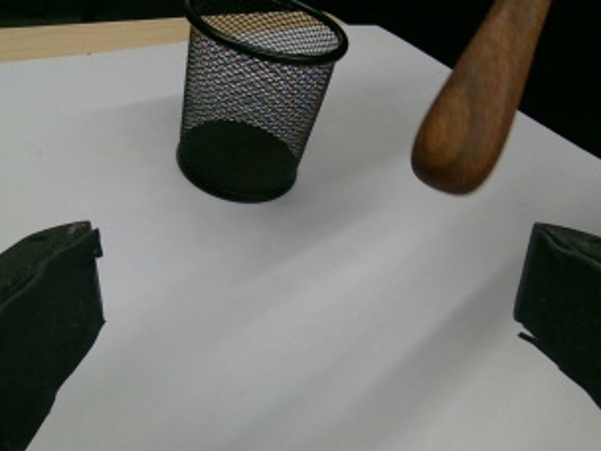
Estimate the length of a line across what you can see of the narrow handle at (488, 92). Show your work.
True size ≈ 2.5 cm
Edges: (451, 73), (516, 106)
Size in pixels = sqrt((516 - 451)^2 + (106 - 73)^2) = 73 px
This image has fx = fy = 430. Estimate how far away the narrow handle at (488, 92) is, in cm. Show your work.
Distance from the camera = focal length * true size / size in pixels = 430 * 2.5 / 73 = 14.7 cm
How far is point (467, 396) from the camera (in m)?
0.21
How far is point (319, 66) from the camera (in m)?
0.22
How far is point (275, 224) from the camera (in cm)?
26.6
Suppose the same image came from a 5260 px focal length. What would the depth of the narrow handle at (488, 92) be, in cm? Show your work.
Distance from the camera = focal length * true size / size in pixels = 5260 * 2.5 / 73 = 180.1 cm
